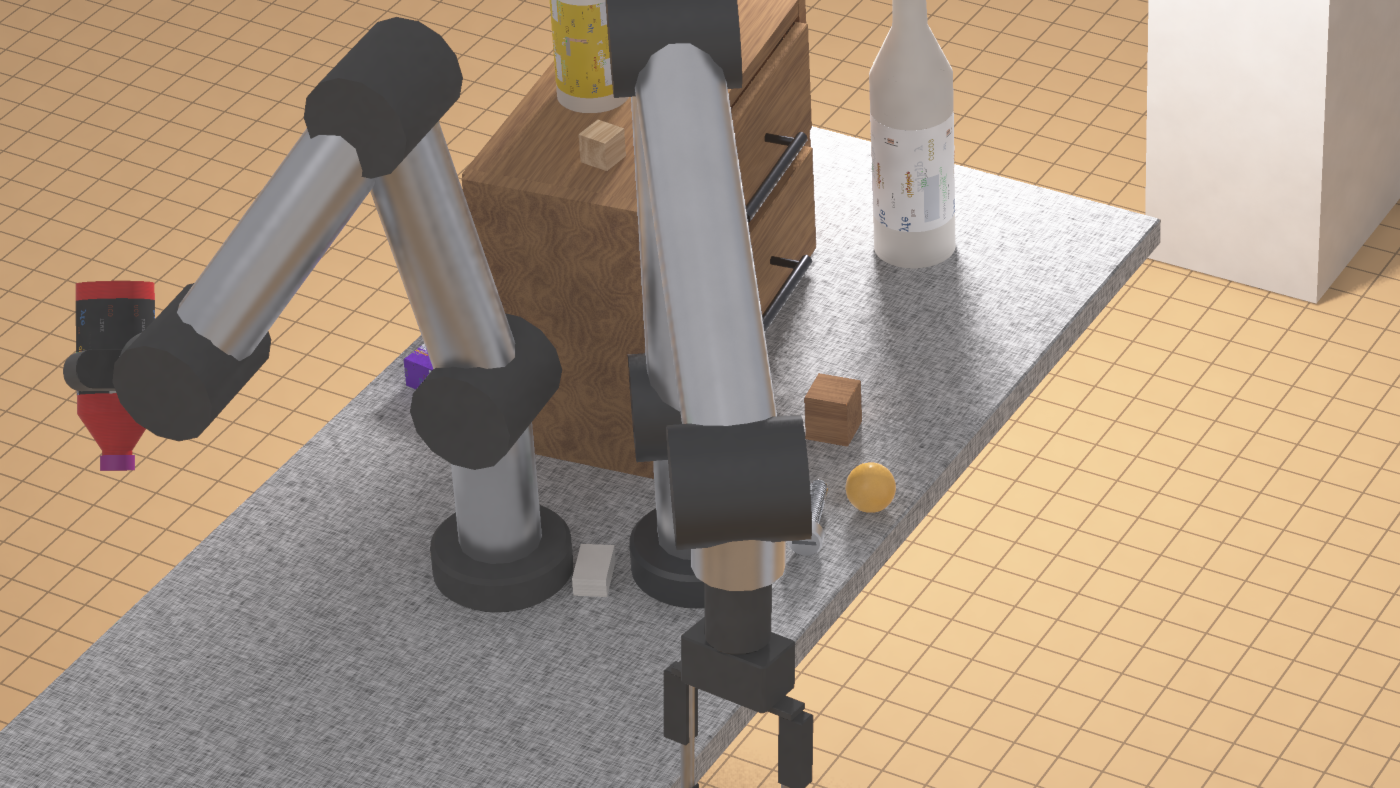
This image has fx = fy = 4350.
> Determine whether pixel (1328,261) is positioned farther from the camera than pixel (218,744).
Yep.
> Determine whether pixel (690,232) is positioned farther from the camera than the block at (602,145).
Nope.
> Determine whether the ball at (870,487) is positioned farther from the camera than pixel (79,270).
Nope.
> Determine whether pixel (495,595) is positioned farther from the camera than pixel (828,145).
Nope.
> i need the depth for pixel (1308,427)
4.80 m.
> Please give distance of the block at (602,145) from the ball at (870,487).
0.37 m.
